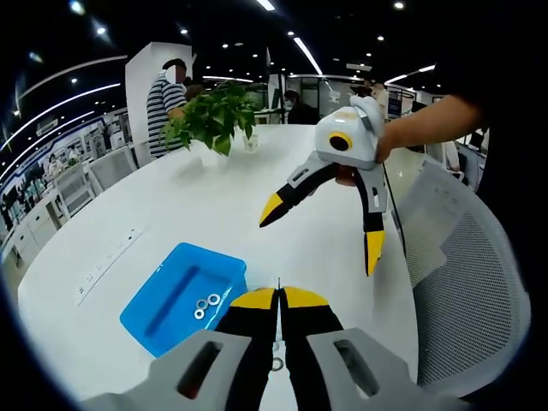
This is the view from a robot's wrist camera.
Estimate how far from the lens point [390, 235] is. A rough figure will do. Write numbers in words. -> Three hundred twenty-two millimetres
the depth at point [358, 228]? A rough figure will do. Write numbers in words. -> Three hundred forty-nine millimetres
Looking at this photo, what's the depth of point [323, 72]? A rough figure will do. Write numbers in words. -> Four thousand four hundred seventy-nine millimetres
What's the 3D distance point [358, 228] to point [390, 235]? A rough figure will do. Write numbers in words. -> Seventy-three millimetres
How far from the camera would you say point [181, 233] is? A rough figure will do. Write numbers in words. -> Three hundred fifty-three millimetres
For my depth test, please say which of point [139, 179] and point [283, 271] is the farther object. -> Point [139, 179]
